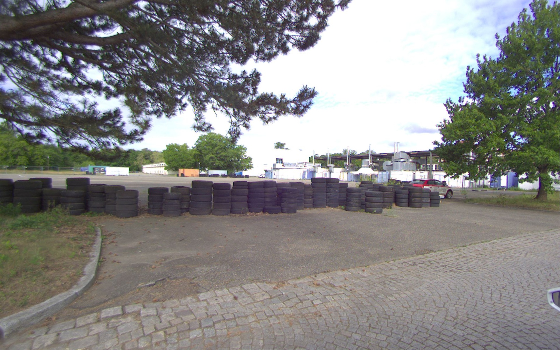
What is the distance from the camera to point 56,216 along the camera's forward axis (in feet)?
23.1

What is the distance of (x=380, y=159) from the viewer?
249ft

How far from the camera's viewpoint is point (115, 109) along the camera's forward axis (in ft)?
37.9

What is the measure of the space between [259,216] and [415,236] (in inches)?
188

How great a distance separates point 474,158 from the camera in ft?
59.4

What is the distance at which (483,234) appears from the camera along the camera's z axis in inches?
296

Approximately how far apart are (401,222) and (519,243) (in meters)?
2.84

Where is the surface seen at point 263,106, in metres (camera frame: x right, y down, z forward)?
(-0.40, -1.47, 6.23)

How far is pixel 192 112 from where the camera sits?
666 centimetres

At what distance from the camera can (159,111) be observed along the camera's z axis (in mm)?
11393

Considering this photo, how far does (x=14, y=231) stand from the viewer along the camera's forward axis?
5.07 meters

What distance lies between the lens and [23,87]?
6.29m

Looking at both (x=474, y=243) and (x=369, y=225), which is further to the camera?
(x=369, y=225)

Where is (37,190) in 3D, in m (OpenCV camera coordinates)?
(-7.94, 0.40, 9.30)

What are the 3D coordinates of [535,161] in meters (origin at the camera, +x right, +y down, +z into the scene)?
(12.57, -0.74, 14.24)

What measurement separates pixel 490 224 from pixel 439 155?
10920 mm

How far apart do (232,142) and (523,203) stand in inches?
697

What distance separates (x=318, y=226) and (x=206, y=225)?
3.04m

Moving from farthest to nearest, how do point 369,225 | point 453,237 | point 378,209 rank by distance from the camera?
1. point 378,209
2. point 369,225
3. point 453,237

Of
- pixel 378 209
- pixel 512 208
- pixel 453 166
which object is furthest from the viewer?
pixel 453 166

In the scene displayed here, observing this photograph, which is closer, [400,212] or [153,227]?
[153,227]

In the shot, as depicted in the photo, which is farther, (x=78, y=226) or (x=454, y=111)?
(x=454, y=111)

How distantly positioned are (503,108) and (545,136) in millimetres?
2607
